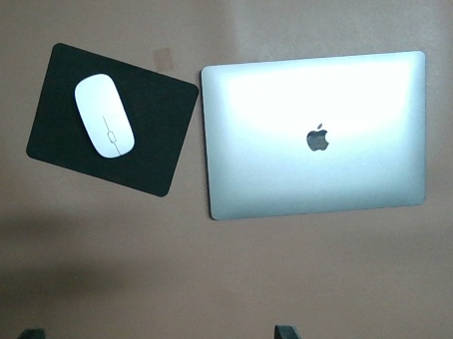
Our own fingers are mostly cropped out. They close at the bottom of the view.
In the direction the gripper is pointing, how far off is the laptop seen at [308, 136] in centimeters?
37.6cm

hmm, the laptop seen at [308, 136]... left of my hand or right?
Right

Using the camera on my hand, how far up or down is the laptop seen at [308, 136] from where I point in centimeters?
Up 10.3cm

